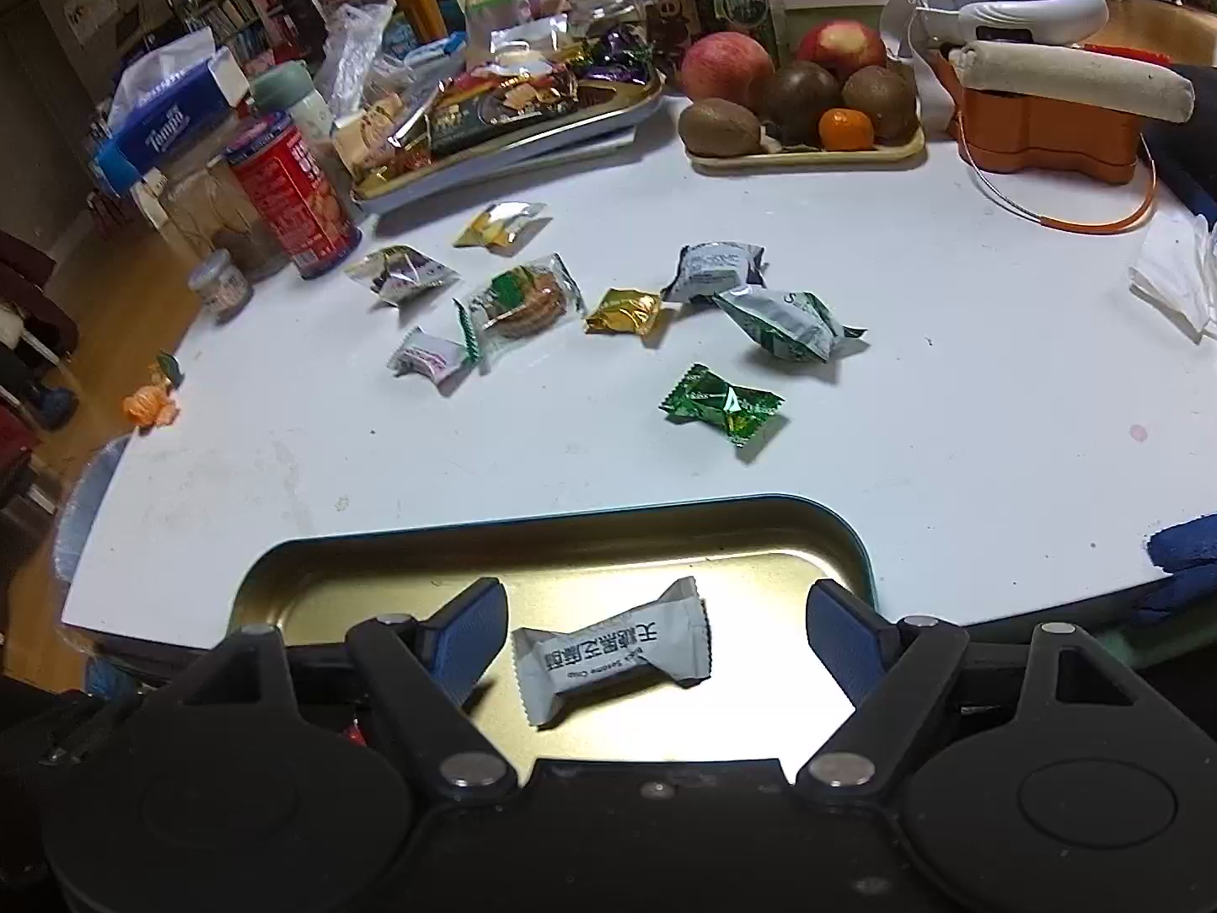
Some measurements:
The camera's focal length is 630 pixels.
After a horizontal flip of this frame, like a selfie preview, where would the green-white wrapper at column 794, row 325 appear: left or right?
left

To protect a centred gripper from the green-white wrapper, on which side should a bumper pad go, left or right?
right

